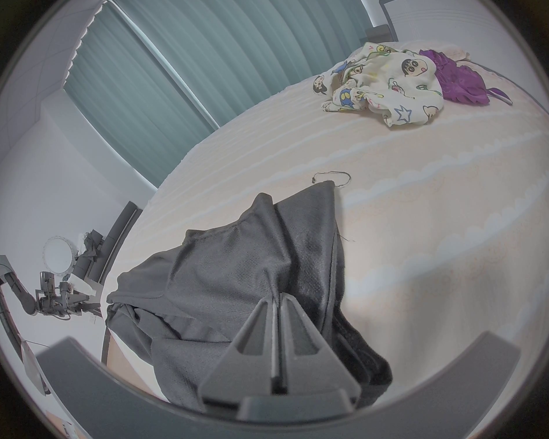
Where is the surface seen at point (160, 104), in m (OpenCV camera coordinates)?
(-1.267, -1.279, 1.161)

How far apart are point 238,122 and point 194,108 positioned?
1.014 m

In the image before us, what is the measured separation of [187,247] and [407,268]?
0.737 ft

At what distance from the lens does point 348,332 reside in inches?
2.84

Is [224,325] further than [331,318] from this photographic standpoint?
Yes

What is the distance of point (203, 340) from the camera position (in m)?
0.107

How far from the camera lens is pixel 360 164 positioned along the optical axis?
5.86 inches

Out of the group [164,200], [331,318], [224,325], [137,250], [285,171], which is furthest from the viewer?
[164,200]

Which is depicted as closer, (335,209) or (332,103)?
(335,209)

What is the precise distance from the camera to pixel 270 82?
3.535 feet

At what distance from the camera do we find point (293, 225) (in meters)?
0.127

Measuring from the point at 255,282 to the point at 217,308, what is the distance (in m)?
0.043

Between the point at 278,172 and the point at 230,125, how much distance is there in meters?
0.895

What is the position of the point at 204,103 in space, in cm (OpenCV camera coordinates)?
(-71.8, -118.2, 121.6)

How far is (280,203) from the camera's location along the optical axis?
0.150 m

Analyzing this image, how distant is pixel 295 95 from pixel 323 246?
71.9cm

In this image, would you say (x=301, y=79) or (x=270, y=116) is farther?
(x=301, y=79)

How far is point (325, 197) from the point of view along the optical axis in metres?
0.126

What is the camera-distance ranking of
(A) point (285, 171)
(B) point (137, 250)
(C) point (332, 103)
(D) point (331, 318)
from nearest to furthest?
(D) point (331, 318) < (A) point (285, 171) < (C) point (332, 103) < (B) point (137, 250)

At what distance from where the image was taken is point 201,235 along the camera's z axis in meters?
0.187

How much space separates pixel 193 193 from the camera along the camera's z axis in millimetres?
381

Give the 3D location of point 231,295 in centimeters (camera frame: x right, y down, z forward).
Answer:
(-3.5, 6.2, 11.3)

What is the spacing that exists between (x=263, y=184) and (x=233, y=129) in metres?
0.661
